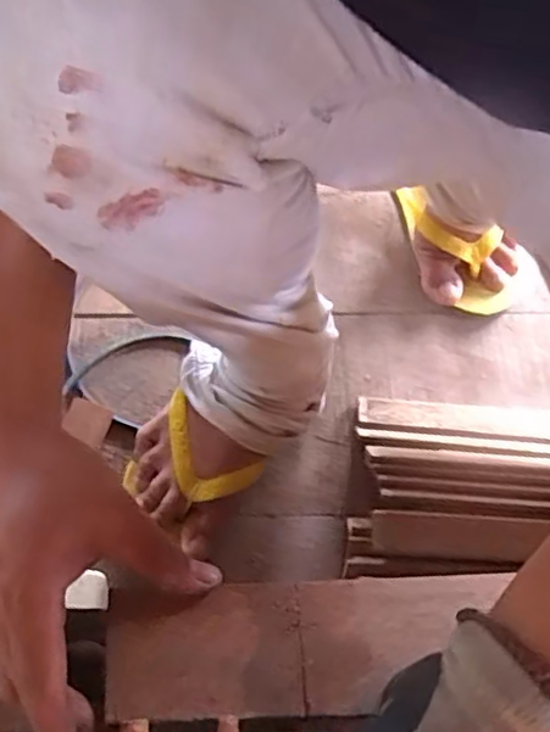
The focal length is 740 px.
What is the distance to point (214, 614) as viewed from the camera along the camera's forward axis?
0.34m

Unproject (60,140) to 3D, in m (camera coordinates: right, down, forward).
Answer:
(-0.067, -0.069, 0.230)

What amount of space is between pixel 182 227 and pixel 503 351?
1.512ft

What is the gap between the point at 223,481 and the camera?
55.7 cm

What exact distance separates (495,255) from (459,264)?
3.2cm

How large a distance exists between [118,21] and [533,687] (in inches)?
9.71

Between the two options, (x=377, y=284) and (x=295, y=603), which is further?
(x=377, y=284)

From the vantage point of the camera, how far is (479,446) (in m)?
0.60

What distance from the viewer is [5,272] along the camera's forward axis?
35.6 cm

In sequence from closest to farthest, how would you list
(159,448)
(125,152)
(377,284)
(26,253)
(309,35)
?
(125,152) → (309,35) → (26,253) → (159,448) → (377,284)

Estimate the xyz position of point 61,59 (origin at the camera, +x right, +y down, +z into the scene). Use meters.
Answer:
(-0.061, -0.085, 0.212)

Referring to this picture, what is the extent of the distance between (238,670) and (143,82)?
9.62 inches

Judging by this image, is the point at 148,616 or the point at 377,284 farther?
the point at 377,284

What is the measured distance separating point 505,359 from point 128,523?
0.45 m

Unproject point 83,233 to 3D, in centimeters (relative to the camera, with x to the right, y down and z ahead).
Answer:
(-7.3, -4.9, 27.8)

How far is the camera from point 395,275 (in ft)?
2.36

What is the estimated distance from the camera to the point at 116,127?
0.754 ft

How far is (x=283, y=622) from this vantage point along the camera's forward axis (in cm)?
33.7

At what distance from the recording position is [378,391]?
652mm

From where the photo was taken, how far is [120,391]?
0.63 meters

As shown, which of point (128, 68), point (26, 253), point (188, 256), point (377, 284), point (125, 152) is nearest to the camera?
point (128, 68)

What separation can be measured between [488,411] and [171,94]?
1.571 ft

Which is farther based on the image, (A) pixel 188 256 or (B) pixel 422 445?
(B) pixel 422 445
